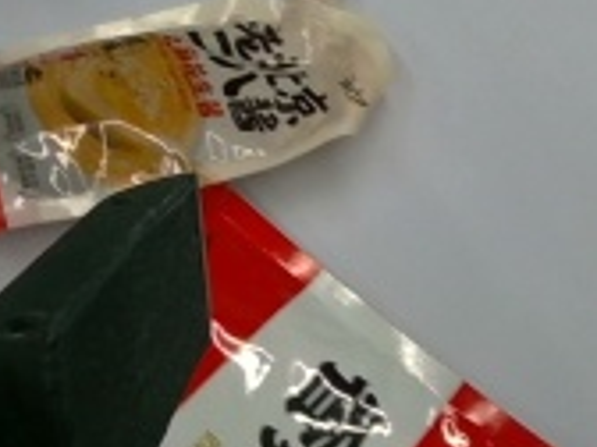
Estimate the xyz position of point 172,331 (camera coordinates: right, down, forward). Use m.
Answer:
(-0.014, 0.012, 0.092)

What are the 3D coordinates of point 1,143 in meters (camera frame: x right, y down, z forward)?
(-0.087, -0.025, 0.248)

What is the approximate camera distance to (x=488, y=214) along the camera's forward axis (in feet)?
0.912

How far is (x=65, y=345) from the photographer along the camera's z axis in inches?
2.77

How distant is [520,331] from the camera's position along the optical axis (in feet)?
0.847

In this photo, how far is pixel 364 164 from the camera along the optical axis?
28.4cm

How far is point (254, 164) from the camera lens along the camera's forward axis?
0.843 ft

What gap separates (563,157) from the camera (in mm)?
291

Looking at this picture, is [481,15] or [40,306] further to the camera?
[481,15]

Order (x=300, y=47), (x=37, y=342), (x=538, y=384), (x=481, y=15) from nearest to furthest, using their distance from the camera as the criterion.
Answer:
(x=37, y=342)
(x=538, y=384)
(x=300, y=47)
(x=481, y=15)

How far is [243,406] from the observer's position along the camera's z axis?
0.758 feet

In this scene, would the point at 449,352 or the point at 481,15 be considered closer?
the point at 449,352

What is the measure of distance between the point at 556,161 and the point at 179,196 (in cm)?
22.9

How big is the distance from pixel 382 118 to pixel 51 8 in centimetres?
13.3

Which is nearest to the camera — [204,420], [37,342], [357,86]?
[37,342]

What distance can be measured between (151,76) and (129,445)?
20.4cm

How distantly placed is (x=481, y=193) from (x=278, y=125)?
0.259ft

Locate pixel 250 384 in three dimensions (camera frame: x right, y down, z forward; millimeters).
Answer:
(-13, 46, 233)

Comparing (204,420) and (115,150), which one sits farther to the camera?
(115,150)

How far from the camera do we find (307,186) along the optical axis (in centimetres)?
27.9

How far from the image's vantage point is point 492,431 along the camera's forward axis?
0.784 feet

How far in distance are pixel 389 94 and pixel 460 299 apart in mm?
88

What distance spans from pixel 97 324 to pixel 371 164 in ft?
0.708
